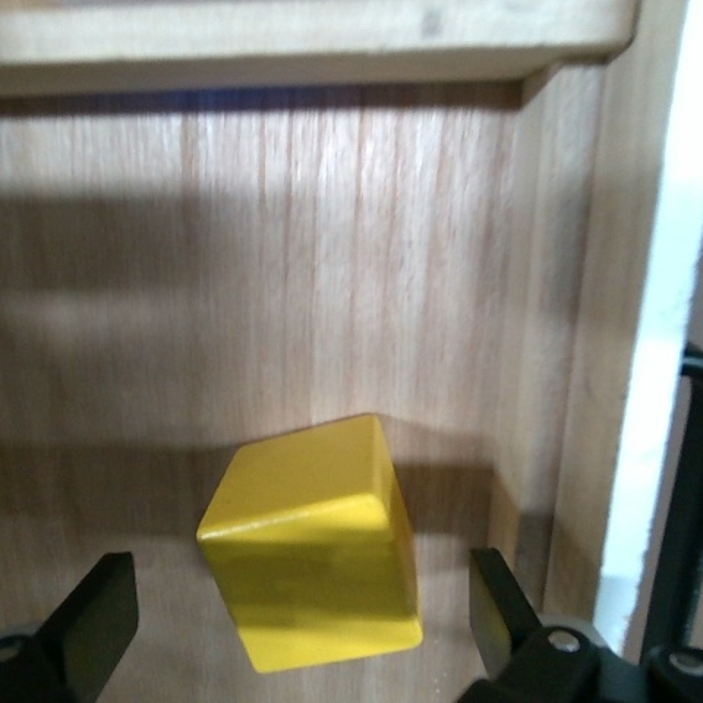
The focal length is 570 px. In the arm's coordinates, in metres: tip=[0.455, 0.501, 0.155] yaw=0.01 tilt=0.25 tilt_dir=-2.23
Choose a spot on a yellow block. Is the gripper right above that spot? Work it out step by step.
Yellow block: pixel (315, 544)
Where the gripper would land: (303, 560)
Gap right in the image ~ 0.007 m
Gap up in the image ~ 0.018 m
Image right, in the arm's axes = (cos(yaw), sin(yaw)) = (cos(0.01), sin(0.01)) = (1.000, 0.010)
Image up, in the arm's axes = (-sin(yaw), cos(yaw)) = (-0.010, 1.000)
Move = gap right * image right + gap up * image up = 0.007 * (1.000, 0.010) + 0.018 * (-0.010, 1.000) = (0.007, 0.018) m
Target = tip + move = (0.455, 0.501) + (0.007, 0.018) = (0.462, 0.519) m
Distance to move = sqrt(0.007**2 + 0.018**2) = 0.019 m
Lined up (within 0.02 m)? 0.019 < 0.02, so yes
